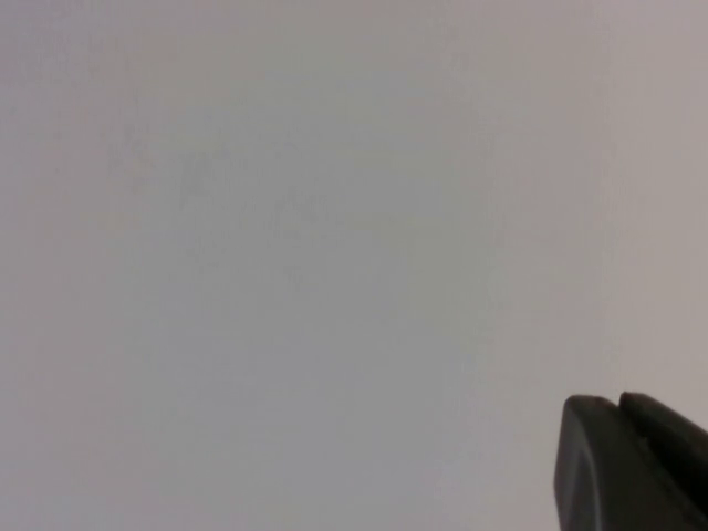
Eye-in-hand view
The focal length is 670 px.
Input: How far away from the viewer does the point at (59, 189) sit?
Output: 19.0 in
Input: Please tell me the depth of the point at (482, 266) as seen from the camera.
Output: 20.0 in
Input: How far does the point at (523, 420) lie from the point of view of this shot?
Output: 20.6 in
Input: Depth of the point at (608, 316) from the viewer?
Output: 20.5 in
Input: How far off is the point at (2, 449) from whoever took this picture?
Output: 19.9 in
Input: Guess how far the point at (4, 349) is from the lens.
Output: 19.5 in
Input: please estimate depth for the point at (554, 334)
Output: 20.4 in
